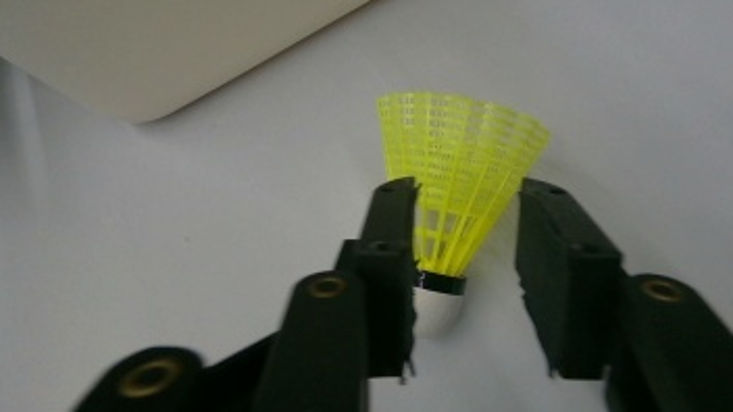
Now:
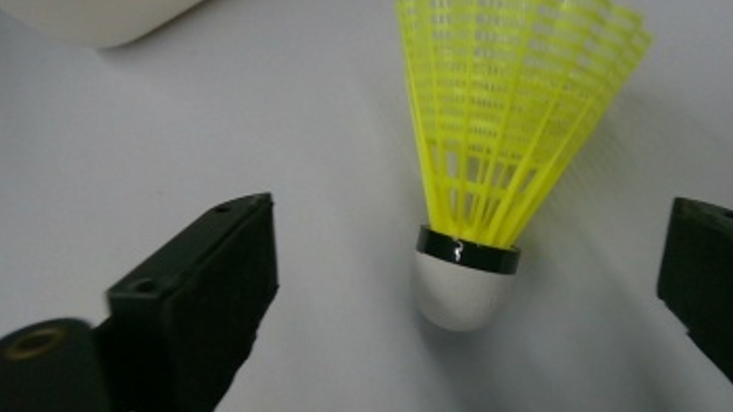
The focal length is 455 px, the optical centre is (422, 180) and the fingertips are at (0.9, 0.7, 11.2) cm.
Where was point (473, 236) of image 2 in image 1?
[432, 268]
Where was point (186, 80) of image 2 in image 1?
[208, 149]
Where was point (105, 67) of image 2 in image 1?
[139, 138]
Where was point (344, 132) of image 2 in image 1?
[337, 191]
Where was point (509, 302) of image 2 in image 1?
[462, 316]
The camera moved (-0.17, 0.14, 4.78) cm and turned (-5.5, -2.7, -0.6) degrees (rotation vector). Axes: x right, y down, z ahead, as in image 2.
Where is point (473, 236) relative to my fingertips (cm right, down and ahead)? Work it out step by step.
Same point in image 1: (432, 268)
Lens distortion: small
Without the rotation = (432, 268) rotated by (5.5, 2.7, 0.6) degrees = (453, 224)
Parallax in x = 453 - 473 = -20 px
Pixels from centre = 453 - 422 = 31 px
Depth = (focal length * move right - pixels from centre * move ahead) / parallax = (455 * (-0.17) - 31 * 4.78) / (-20) = (-77.35 - 148.18) / (-20) = -225.53 / (-20) = 11.3 cm
Right of the camera = (x - centre x) * depth / focal length = (473 - 422) * 11.3 / 455 = 1.3 cm
Down from the camera = (y - centre y) * depth / focal length = (236 - 180) * 11.3 / 455 = 1.4 cm
From the fingertips = (right, down, depth) - fingertips = (1.3, 1.4, 11.3) - (0.9, 0.7, 11.2) = (0.4, 0.7, 0.1) cm
Between the fingers? yes
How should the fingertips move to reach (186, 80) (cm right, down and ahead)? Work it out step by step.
Same point in image 1: (208, 149)
Lens distortion: small
Without the rotation = (208, 149) rotated by (5.5, 2.7, 0.6) degrees = (232, 104)
Parallax in x = 232 - 186 = 46 px
Pixels from centre = 232 - 422 = -190 px
Depth = (focal length * move right - pixels from centre * move ahead) / parallax = (455 * (-0.17) - (-190) * 4.78) / 46 = (-77.35 - (-908.2)) / 46 = 830.85 / 46 = 18.1 cm
Right of the camera = (x - centre x) * depth / focal length = (186 - 422) * 18.1 / 455 = -9.4 cm
Down from the camera = (y - centre y) * depth / focal length = (80 - 180) * 18.1 / 455 = -4.0 cm
From the fingertips = (right, down, depth) - fingertips = (-9.4, -4.0, 18.1) - (0.9, 0.7, 11.2) = (-10.3, -4.7, 6.9) cm
Between the fingers? no
